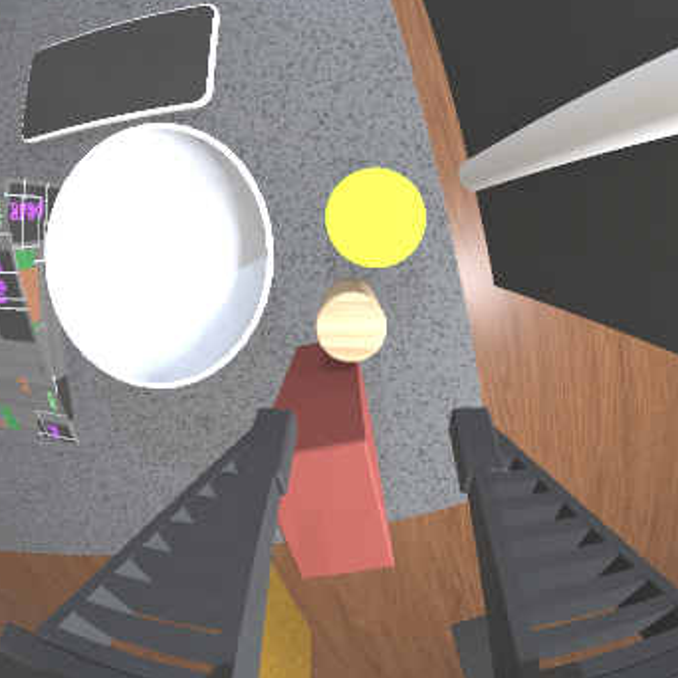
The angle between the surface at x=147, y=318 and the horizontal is 39°.
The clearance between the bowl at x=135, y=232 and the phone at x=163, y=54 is 1.4 inches.
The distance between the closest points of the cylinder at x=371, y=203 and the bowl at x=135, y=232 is 1.2 inches.
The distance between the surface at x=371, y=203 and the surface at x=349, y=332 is 2.9 inches.
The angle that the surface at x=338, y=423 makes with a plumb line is 0°.
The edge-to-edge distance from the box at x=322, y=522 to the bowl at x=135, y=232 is 1.0 inches.
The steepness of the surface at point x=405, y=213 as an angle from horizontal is 0°.
